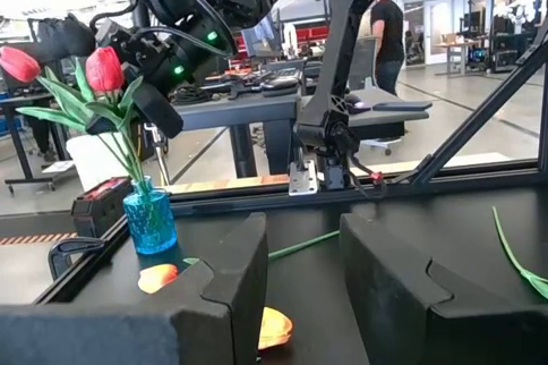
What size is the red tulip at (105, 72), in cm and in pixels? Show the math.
Real size ≈ 4.0 cm
Edges: (105, 48), (105, 90)
Size in the image = 90 - 48 = 42 px
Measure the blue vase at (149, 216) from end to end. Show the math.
Real size ≈ 10.4 cm
Edges: (142, 182), (157, 252)
Size in the image = √((157 - 142)² + (252 - 182)²) = 72 px
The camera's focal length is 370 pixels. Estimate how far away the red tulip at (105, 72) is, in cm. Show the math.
Depth = focal length · real size / size in the image = 370 · 4.0 / 42 = 35.2 cm
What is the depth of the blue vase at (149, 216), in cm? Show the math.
Depth = focal length · real size / size in the image = 370 · 10.4 / 72 = 53.4 cm
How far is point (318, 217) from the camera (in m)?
0.581
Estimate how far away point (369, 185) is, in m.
0.635
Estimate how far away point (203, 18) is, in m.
0.452
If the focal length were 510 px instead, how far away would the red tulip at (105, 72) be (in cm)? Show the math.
Depth = focal length · real size / size in the image = 510 · 4.0 / 42 = 48.6 cm
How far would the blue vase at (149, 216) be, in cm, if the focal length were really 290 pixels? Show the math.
Depth = focal length · real size / size in the image = 290 · 10.4 / 72 = 41.9 cm
